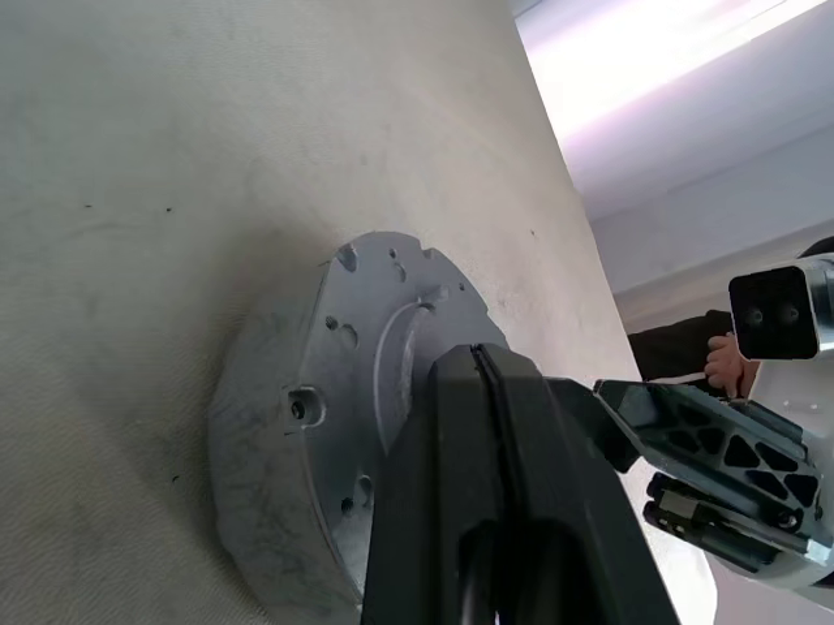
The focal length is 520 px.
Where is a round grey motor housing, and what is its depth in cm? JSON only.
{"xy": [329, 361], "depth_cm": 9.3}
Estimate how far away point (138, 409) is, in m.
0.09
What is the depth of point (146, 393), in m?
0.10
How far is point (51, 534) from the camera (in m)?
0.08
